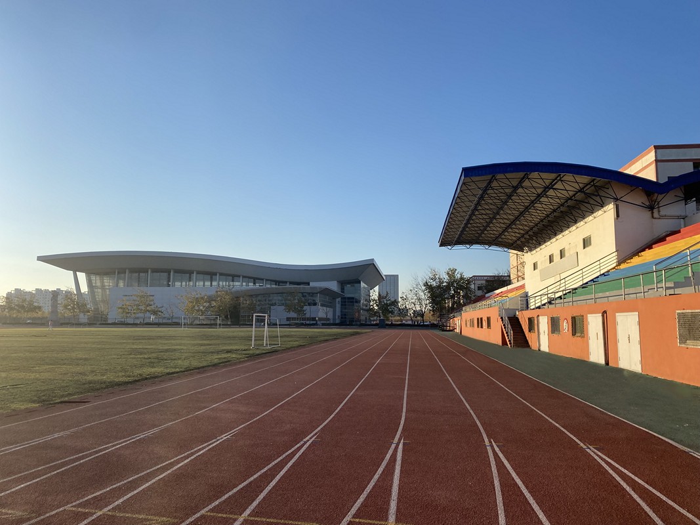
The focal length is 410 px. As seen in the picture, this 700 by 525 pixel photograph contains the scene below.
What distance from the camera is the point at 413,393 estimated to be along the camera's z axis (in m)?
11.2

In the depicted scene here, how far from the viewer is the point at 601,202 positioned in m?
23.8

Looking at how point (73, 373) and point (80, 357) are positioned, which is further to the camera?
point (80, 357)

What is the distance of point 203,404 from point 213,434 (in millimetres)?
2661

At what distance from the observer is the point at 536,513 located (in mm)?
4430

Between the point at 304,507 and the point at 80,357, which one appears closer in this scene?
the point at 304,507

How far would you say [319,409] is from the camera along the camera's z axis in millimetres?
9211

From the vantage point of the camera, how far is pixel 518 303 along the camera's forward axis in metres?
29.3

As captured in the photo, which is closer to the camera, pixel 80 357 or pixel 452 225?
pixel 80 357

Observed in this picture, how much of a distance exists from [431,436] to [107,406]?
7441mm

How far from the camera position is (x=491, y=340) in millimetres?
31344

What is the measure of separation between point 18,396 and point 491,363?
16921 mm

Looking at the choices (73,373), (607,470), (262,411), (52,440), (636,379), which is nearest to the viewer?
(607,470)

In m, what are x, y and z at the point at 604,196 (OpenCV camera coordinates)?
(14.67, -3.80, 23.45)

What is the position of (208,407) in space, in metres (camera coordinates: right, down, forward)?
(-3.23, 3.33, 9.32)

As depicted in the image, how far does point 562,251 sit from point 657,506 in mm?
28633

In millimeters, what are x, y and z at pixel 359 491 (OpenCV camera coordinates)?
(112, 2784, 4957)

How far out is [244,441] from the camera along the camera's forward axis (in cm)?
682

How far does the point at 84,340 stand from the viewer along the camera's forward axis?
32125mm

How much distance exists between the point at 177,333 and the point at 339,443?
4688 cm

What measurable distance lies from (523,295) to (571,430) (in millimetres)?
29620

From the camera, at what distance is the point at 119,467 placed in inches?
223

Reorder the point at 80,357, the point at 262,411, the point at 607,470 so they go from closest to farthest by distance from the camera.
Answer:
the point at 607,470
the point at 262,411
the point at 80,357
